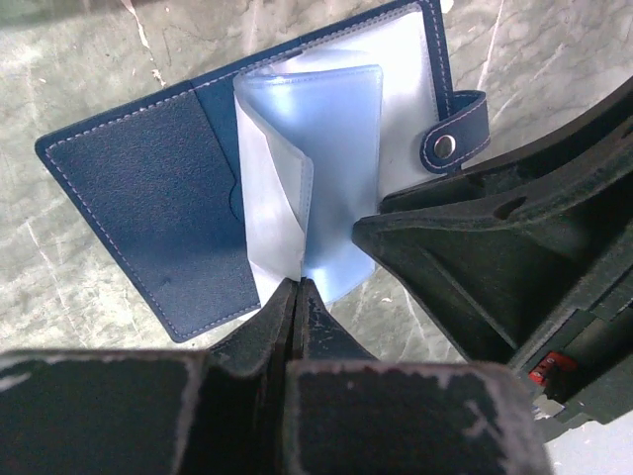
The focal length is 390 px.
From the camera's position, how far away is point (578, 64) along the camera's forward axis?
185 mm

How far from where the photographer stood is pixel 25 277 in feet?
0.51

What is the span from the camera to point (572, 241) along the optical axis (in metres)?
0.09

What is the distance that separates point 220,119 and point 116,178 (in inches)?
1.77

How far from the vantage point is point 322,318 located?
0.10 metres

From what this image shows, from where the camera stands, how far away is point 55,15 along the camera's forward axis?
124mm

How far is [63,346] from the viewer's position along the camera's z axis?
0.18m

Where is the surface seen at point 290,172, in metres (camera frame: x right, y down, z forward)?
(-0.008, -0.022, 0.129)

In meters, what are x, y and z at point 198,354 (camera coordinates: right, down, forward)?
(-0.011, 0.011, 0.037)

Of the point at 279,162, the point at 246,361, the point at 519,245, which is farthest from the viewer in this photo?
the point at 279,162

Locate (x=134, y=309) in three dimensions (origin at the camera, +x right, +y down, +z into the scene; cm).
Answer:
(-8.2, 3.1, 17.3)

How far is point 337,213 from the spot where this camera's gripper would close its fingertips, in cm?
3.1

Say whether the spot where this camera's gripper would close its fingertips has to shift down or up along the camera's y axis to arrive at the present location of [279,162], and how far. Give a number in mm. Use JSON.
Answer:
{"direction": "up", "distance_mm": 45}

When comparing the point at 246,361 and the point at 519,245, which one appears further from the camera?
the point at 519,245

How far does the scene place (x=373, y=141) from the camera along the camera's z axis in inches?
6.03

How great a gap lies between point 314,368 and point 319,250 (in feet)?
0.41

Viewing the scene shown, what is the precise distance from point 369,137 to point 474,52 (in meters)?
0.07

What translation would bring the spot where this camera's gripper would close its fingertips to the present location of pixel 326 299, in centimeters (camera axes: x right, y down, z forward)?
(0.4, 0.7, 1.8)

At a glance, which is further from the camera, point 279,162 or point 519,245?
point 279,162

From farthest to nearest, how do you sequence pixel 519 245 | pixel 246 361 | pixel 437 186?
pixel 437 186 → pixel 519 245 → pixel 246 361

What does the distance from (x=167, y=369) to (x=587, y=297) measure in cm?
9.3

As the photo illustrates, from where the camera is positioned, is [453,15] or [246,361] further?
[453,15]

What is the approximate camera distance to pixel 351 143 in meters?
0.15

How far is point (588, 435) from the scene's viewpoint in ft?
1.12

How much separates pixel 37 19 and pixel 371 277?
0.555 feet

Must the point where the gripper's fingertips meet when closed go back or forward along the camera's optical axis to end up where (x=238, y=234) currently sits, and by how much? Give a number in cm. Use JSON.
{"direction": "forward", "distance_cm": 1.9}

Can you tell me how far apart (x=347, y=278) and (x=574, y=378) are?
89mm
